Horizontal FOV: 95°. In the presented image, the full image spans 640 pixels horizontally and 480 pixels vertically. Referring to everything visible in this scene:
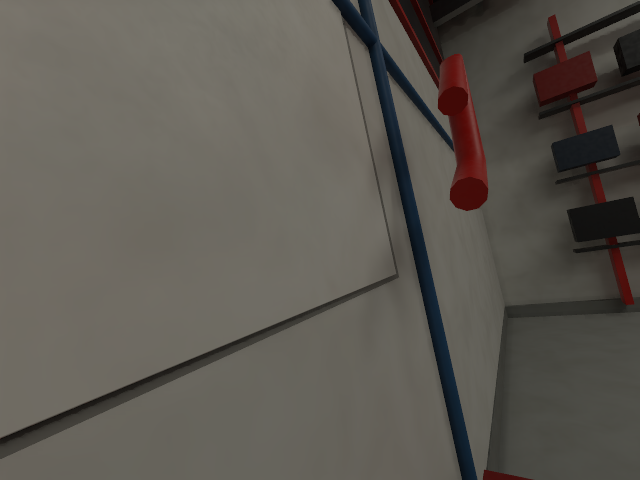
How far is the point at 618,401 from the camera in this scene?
219.2 cm

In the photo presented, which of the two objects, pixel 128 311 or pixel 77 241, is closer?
pixel 77 241

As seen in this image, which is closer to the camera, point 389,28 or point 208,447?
point 208,447

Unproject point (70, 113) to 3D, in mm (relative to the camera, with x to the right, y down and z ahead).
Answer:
(-278, -141, 326)

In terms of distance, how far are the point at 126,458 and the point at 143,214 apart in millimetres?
272

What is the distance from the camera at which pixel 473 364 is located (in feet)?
6.10

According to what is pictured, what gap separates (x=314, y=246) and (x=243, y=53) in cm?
42.4

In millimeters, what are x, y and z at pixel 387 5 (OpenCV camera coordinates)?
(445, -1548, 1933)

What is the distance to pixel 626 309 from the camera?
3941 mm

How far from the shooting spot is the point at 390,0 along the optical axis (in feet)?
6.75

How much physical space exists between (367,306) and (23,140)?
29.62 inches

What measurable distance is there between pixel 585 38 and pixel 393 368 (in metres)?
5.76

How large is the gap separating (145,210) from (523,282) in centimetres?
553.4

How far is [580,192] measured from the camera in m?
4.22

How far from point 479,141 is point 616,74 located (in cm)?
482.0

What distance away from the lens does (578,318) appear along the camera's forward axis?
13.352 feet

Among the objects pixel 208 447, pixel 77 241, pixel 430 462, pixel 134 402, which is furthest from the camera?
pixel 430 462

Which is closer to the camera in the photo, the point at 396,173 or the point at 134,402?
the point at 134,402

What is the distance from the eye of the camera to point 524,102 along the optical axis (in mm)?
4538

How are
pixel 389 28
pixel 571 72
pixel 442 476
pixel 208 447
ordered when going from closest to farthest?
pixel 208 447 → pixel 442 476 → pixel 389 28 → pixel 571 72

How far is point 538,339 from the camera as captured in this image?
11.872 ft

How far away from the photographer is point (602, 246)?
3.88m

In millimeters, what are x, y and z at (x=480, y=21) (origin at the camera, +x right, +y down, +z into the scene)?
(2639, -3592, 4814)
